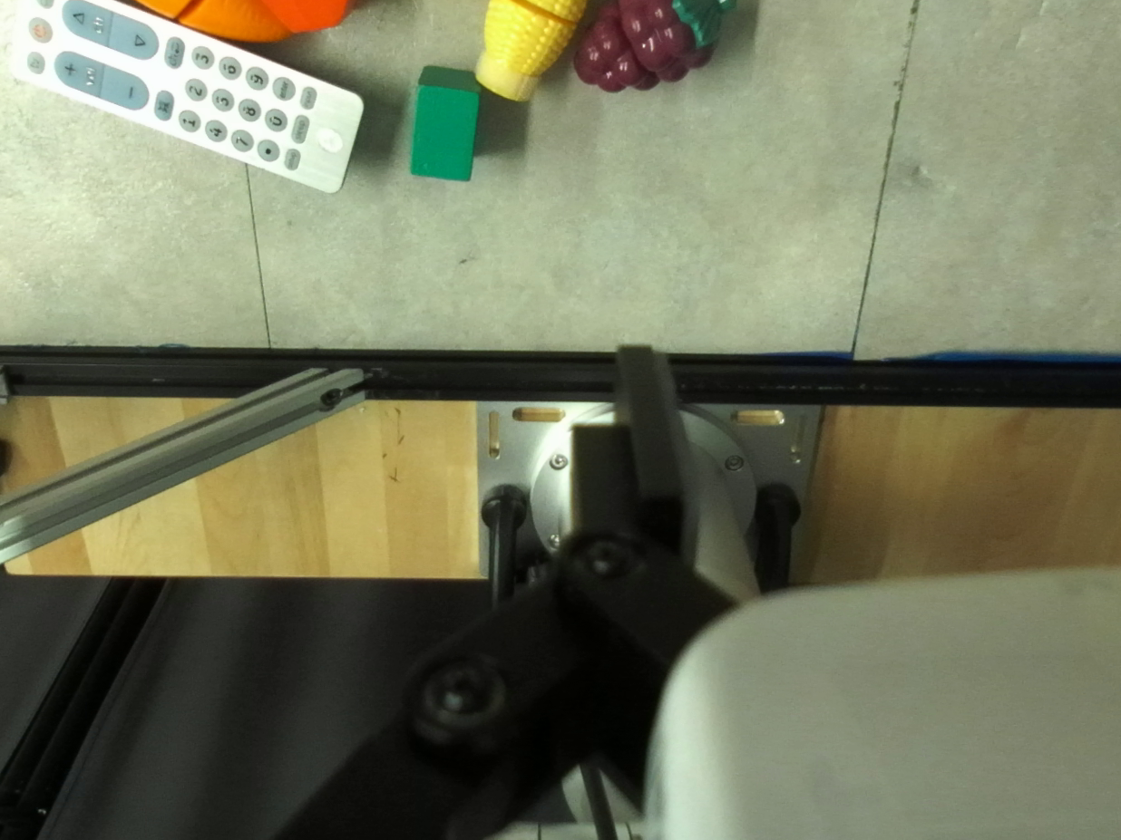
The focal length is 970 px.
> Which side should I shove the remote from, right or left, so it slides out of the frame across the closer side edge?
Right.
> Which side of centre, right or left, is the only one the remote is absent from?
Right.
